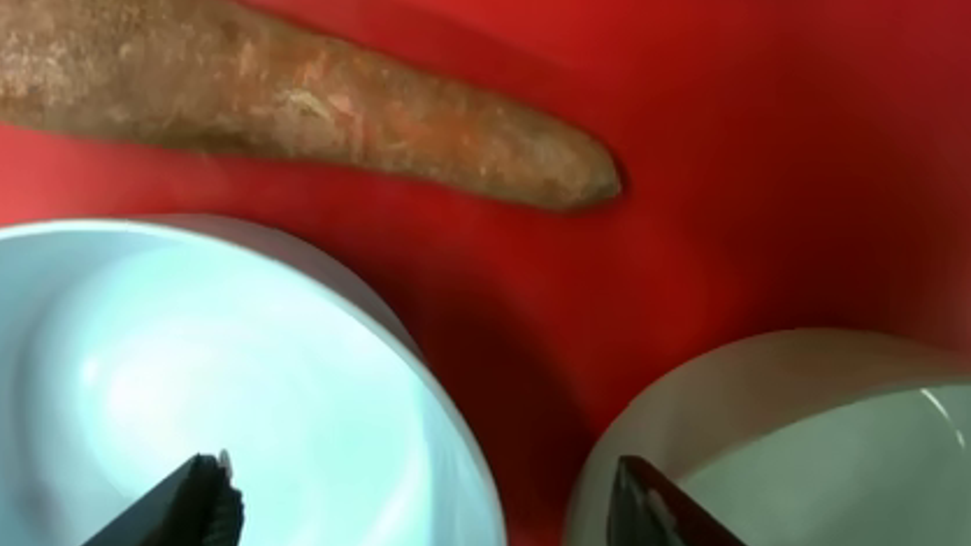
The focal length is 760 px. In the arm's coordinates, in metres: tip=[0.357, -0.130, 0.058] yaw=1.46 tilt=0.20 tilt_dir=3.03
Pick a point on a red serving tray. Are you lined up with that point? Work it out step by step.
Red serving tray: at (858, 66)
Where the gripper would land: (419, 310)
Gap right in the image: about 0.084 m
Gap up in the image: about 0.052 m
Image right, in the arm's axes = (cos(yaw), sin(yaw)) = (cos(1.46), sin(1.46)) = (0.111, 0.994)
Image up, in the arm's axes = (-sin(yaw), cos(yaw)) = (-0.994, 0.111)
Move = gap right * image right + gap up * image up = 0.084 * (0.111, 0.994) + 0.052 * (-0.994, 0.111) = (-0.042, 0.089) m
New position = tip + move = (0.357, -0.130) + (-0.042, 0.089) = (0.315, -0.041) m
Distance to move = sqrt((-0.042)^2 + 0.089^2) = 0.098 m
Lined up (within 0.02 m)? 0.098 >= 0.02, so no
